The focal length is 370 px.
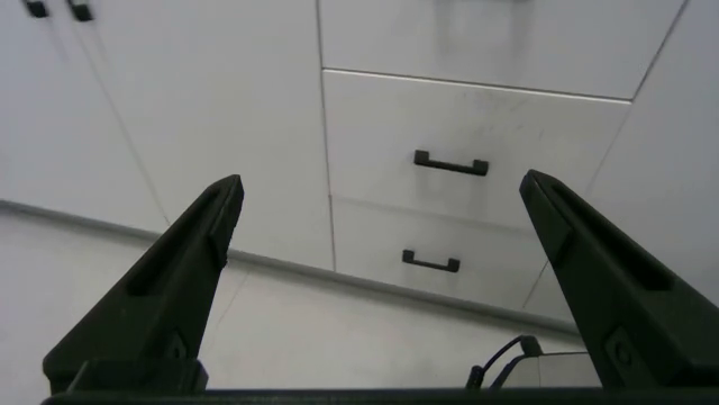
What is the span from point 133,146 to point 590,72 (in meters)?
0.731

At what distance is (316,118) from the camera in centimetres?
53.8

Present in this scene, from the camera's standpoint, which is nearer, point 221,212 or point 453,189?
point 221,212

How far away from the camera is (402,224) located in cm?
62.7

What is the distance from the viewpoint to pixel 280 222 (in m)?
0.705

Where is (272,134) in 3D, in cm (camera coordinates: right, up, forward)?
(-13.3, 11.8, 57.8)

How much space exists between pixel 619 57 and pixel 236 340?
778 millimetres

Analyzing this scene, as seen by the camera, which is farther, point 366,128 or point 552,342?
point 552,342

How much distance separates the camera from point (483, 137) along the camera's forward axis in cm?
48.9

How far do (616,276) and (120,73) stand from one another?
0.696 metres

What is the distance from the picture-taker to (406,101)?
19.14 inches

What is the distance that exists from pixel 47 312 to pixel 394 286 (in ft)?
2.518

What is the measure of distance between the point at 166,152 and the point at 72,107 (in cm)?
18.4

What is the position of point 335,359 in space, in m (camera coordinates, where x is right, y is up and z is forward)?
(-0.044, -0.299, 0.735)

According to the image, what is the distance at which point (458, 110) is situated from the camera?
47.5 cm

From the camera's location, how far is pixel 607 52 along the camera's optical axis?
39.0cm

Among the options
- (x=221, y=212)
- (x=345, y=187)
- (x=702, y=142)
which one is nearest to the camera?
(x=221, y=212)

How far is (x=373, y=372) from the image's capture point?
2.359 feet

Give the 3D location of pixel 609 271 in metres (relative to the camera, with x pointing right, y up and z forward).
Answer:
(0.060, -0.015, 0.087)

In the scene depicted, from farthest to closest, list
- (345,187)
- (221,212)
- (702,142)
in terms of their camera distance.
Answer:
(345,187) → (702,142) → (221,212)

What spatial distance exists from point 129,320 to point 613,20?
47.9 centimetres

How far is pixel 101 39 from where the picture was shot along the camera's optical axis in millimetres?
547

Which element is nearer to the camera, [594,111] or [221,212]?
[221,212]
